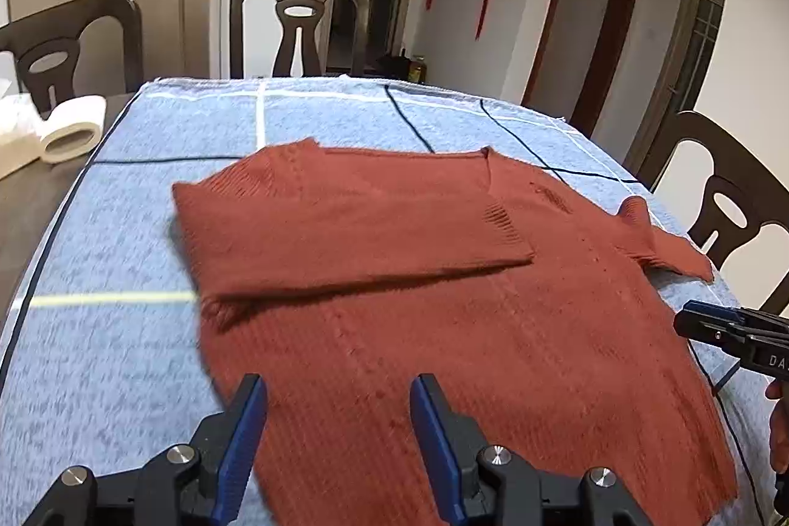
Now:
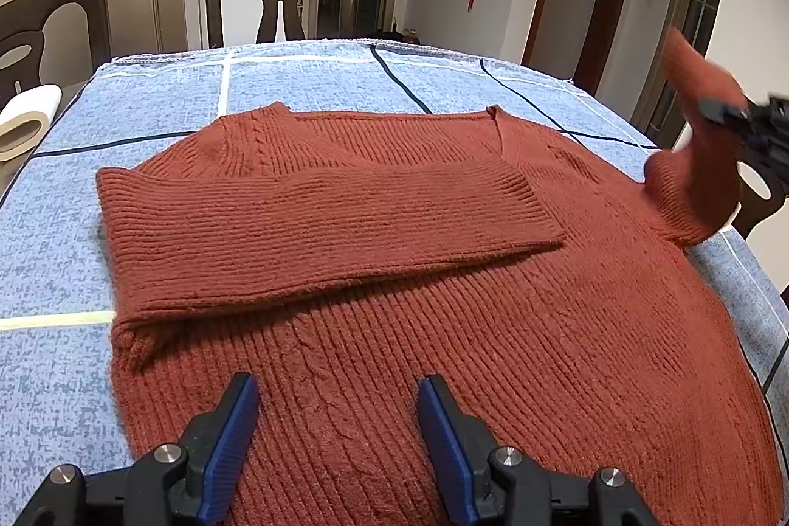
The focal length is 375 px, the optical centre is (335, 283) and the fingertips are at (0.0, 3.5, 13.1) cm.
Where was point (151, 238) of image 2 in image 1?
[224, 239]
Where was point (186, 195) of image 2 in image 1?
[247, 209]
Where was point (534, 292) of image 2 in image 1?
[504, 295]
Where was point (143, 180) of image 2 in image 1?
[210, 195]
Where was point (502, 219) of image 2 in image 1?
[484, 241]
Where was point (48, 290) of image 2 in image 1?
[130, 274]
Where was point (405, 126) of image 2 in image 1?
[412, 163]
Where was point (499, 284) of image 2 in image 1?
[478, 288]
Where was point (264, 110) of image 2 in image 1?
[299, 144]
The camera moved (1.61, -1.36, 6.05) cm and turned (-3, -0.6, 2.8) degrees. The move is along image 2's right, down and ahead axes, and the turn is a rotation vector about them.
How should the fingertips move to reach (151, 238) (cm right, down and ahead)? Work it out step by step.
Same point in image 1: (224, 239)
Lens distortion: too large to triangulate
Depth by eye ≈ 14.5 cm
Right of the camera ≈ -7.9 cm
Down from the camera ≈ -1.9 cm
Offset = (right, down, depth) - fingertips = (-7.9, -1.9, 14.5) - (0.0, 3.5, 13.1) = (-7.9, -5.4, 1.4) cm
Between the fingers? no
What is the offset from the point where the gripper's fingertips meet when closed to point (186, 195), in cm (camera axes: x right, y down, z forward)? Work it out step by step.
Same point in image 1: (247, 209)
Lens distortion: too large to triangulate
Depth by eye ≈ 16.7 cm
Right of the camera ≈ -7.2 cm
Down from the camera ≈ -4.2 cm
Offset = (right, down, depth) - fingertips = (-7.2, -4.2, 16.7) - (0.0, 3.5, 13.1) = (-7.2, -7.7, 3.6) cm
Between the fingers? no
